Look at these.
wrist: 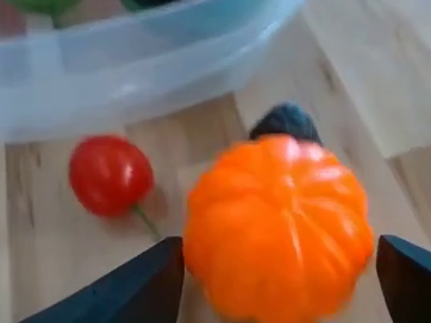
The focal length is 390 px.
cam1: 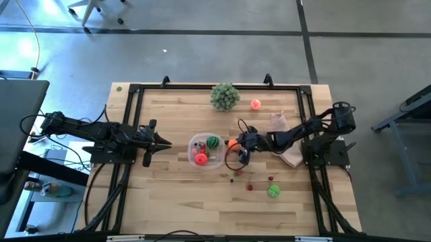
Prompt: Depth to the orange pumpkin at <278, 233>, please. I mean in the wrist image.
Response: 90mm

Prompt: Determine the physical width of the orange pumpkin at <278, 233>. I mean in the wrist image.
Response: 50mm

